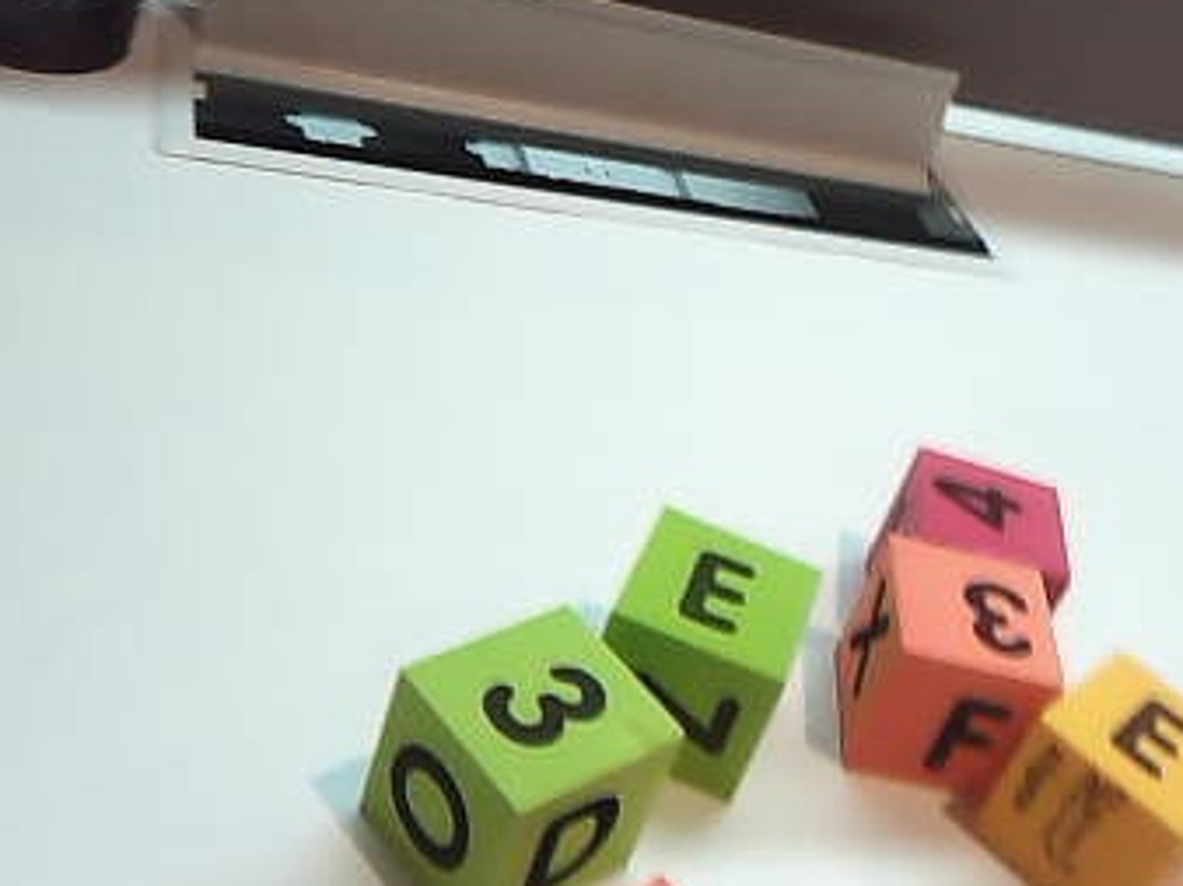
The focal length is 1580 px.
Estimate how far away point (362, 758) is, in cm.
40.9
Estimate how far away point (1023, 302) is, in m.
0.76
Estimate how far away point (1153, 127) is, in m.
0.94
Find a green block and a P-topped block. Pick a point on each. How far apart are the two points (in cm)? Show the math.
Green block: at (523, 751), depth ~ 36.3 cm
P-topped block: at (1121, 775), depth ~ 42.7 cm
Difference in the image plane ~ 15.1 cm
Depth difference = 42.7 - 36.3 = 6.4 cm
Total distance = sqrt(difference in the image plane**2 + depth difference**2) = sqrt(15.1**2 + 6.4**2) = 16.4 cm
